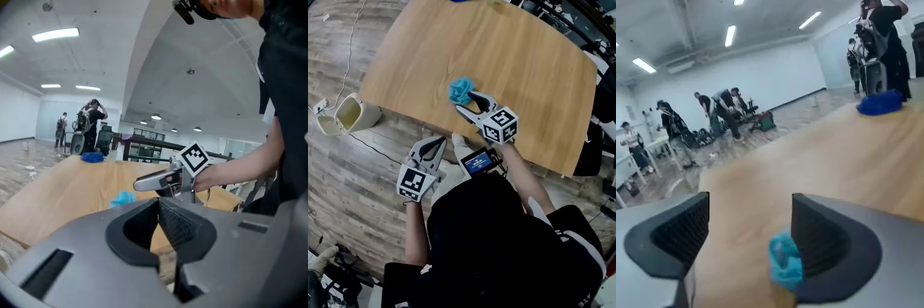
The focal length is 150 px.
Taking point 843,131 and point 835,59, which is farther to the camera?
point 835,59

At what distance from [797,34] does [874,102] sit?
6237 millimetres

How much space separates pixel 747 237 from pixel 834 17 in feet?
20.84

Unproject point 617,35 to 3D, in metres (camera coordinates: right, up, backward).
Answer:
(-3.147, 2.308, -1.405)

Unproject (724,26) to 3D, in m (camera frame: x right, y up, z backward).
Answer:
(-1.317, 3.975, -3.361)

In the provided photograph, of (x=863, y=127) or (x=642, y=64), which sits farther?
(x=642, y=64)

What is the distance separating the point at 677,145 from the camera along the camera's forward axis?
2.57 metres

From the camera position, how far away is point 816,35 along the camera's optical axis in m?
4.82

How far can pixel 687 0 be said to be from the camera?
1.72 metres

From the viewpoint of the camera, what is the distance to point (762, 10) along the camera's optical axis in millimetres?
3260

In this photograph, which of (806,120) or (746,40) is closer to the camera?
(806,120)

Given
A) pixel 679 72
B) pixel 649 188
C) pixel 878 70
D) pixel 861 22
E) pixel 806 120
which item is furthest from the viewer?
pixel 679 72

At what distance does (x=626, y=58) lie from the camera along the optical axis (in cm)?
223.9

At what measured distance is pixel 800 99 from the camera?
5982 mm

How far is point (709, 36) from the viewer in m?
3.57

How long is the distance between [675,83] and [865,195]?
229.93 inches

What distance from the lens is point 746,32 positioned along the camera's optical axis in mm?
4126

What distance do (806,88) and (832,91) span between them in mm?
1235

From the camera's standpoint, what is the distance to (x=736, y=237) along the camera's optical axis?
0.864ft

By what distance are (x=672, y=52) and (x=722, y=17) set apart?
6.534 feet

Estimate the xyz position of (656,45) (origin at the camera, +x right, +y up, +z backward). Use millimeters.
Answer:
(-3077, 2872, -2581)

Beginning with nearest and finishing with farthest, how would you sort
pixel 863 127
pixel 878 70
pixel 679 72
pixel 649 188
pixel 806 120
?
pixel 863 127 < pixel 878 70 < pixel 649 188 < pixel 806 120 < pixel 679 72

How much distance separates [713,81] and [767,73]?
6.973 feet
